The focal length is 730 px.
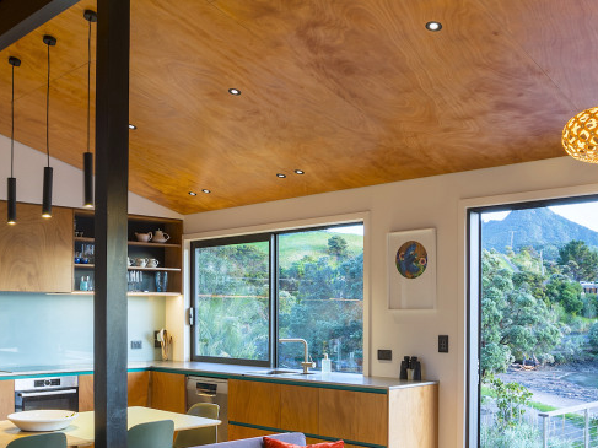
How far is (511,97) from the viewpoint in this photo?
4.31m

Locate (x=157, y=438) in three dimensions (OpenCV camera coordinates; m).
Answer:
(-0.77, 1.17, 3.80)

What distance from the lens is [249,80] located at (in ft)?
15.6

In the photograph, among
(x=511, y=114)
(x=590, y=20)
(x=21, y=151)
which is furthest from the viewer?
(x=21, y=151)

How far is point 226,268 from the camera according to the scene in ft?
23.6

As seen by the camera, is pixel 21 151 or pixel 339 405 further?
pixel 21 151

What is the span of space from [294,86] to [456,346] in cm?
212

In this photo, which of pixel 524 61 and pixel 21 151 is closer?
pixel 524 61

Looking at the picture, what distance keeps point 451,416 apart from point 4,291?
3970 mm

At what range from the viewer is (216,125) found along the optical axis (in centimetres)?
547

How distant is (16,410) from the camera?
594cm

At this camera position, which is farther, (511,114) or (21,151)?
(21,151)

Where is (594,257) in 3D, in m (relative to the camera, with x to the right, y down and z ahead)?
(1.98, 0.25, 4.99)

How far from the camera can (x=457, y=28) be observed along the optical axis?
383cm

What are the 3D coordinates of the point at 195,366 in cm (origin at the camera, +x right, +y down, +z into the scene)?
(-100, 139, 687)

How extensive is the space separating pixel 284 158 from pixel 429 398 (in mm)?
2120

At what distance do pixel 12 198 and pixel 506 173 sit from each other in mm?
3397

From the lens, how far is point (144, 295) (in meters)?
7.33

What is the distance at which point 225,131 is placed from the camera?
18.2ft

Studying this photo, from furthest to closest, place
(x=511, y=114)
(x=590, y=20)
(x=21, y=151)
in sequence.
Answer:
(x=21, y=151) → (x=511, y=114) → (x=590, y=20)

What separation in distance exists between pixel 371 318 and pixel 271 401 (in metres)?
1.03

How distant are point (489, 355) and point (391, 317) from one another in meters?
0.80

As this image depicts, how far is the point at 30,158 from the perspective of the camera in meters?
6.65
